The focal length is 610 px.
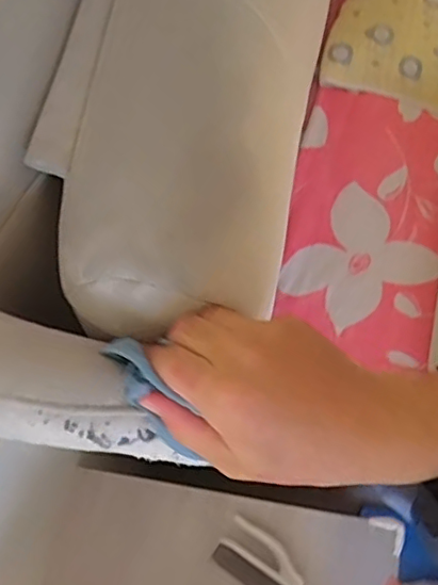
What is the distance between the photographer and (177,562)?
844mm

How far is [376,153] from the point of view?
98.2 centimetres

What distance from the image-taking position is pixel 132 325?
1.225ft

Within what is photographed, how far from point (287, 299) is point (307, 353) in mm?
577

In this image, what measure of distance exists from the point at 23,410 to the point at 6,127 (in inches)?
7.28

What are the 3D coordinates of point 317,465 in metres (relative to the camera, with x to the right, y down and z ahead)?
(0.052, 0.090, 0.318)

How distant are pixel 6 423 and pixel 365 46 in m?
0.886

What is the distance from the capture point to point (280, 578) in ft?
2.628

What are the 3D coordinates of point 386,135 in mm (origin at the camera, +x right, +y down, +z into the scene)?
(286, -267, 994)

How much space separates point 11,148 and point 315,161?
2.165 feet

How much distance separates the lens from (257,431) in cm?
31.5

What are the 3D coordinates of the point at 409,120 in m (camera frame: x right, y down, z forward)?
(0.327, -0.294, 0.992)

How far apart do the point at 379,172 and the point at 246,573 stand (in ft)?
2.078

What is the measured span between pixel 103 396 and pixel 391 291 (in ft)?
2.081

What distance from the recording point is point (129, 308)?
36.6 cm

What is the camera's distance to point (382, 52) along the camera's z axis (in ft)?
3.216

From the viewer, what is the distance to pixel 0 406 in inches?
13.09

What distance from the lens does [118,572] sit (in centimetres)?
85.1
